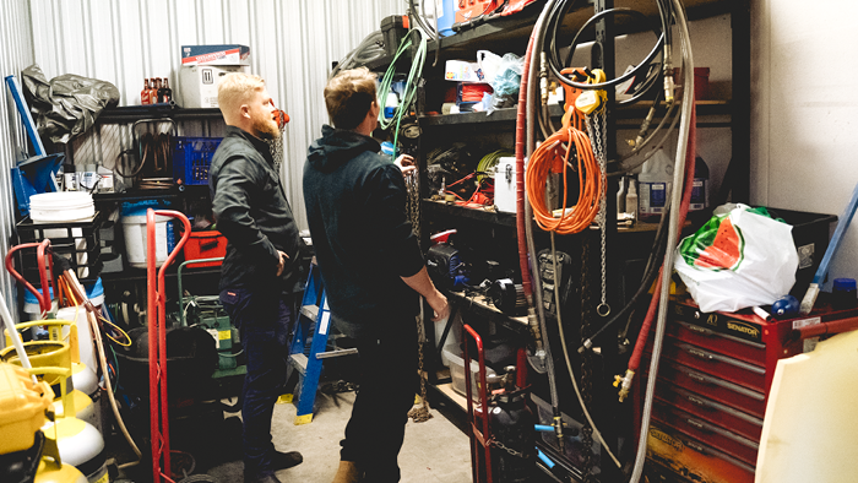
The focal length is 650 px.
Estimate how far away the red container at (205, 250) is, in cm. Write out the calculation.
Endpoints: (183, 248), (226, 248)
True size ≈ 30.5 cm
Size in pixels = 226 - 183 = 43 px
Distance = focal length * true size / size in pixels = 650 * 30.5 / 43 = 461.0 cm
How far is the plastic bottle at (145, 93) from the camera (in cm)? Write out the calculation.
Endpoints: (145, 78), (146, 104)
True size ≈ 19.2 cm
Size in pixels = sqrt((146 - 145)^2 + (104 - 78)^2) = 26 px
Distance = focal length * true size / size in pixels = 650 * 19.2 / 26 = 480.0 cm
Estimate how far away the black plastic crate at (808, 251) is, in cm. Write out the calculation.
Endpoints: (799, 211), (799, 301)
True size ≈ 33.9 cm
Size in pixels = 301 - 211 = 90 px
Distance = focal length * true size / size in pixels = 650 * 33.9 / 90 = 244.8 cm
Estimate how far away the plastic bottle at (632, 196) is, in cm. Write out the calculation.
Endpoints: (632, 176), (632, 214)
True size ≈ 17.7 cm
Size in pixels = 214 - 176 = 38 px
Distance = focal length * true size / size in pixels = 650 * 17.7 / 38 = 302.8 cm
